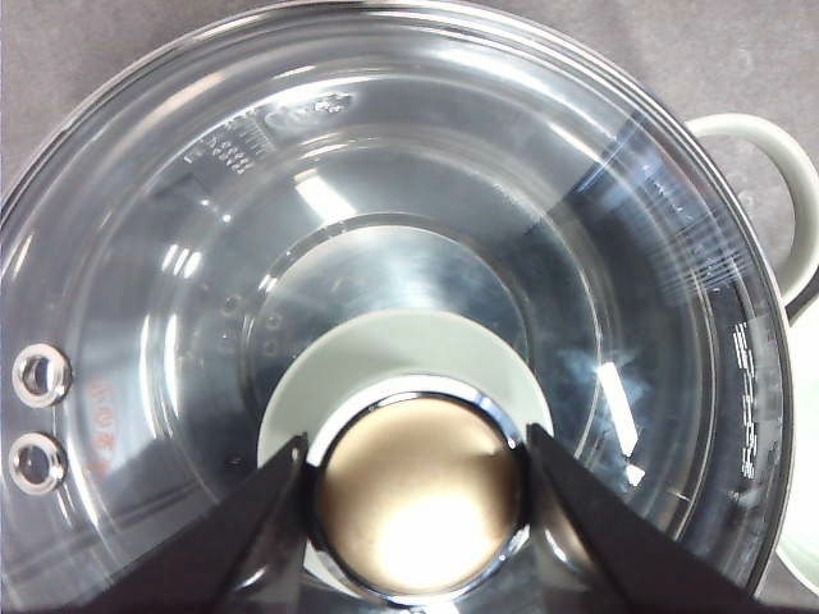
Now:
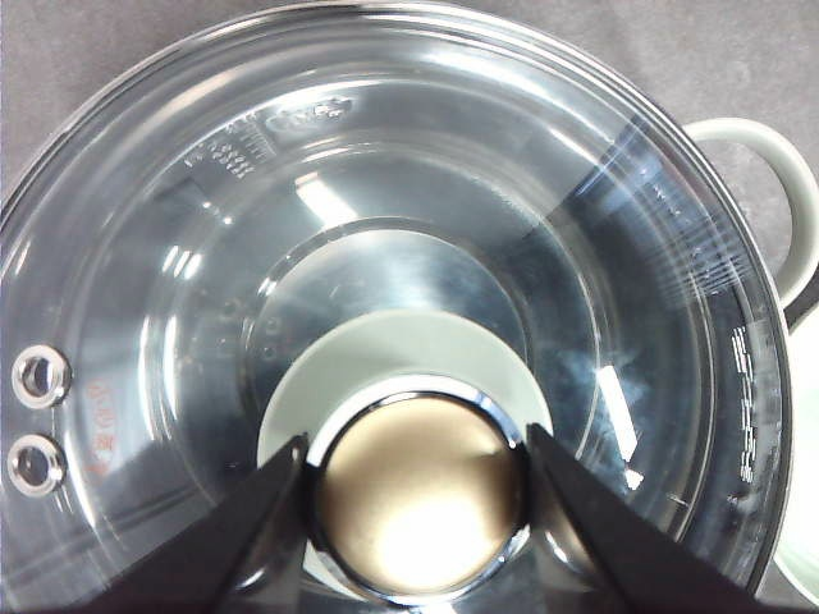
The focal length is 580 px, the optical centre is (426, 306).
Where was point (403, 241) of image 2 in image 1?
[404, 237]
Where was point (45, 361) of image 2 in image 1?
[45, 359]
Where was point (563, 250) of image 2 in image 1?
[565, 246]
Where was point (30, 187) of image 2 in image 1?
[28, 181]
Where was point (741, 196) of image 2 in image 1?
[743, 185]
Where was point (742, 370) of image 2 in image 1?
[744, 366]
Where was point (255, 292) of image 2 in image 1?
[255, 288]
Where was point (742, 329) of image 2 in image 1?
[744, 325]
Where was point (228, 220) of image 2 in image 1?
[227, 217]
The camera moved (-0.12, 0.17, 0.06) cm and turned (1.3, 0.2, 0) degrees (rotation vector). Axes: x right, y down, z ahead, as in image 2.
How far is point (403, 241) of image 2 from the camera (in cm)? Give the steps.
Same point in image 1: (404, 237)
Lens distortion: small
Without the rotation = (404, 237) rotated by (-1.3, -0.2, 0) degrees = (402, 250)
Shift in y = 250 - 241 = 9 px, too small to triangulate
Depth by eye: about 28.6 cm
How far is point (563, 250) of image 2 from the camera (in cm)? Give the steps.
Same point in image 1: (565, 246)
Lens distortion: small
Without the rotation = (565, 246) rotated by (-1.3, -0.2, 0) degrees = (563, 259)
Shift in y = 259 - 250 = 9 px, too small to triangulate
Depth by eye: about 25.7 cm
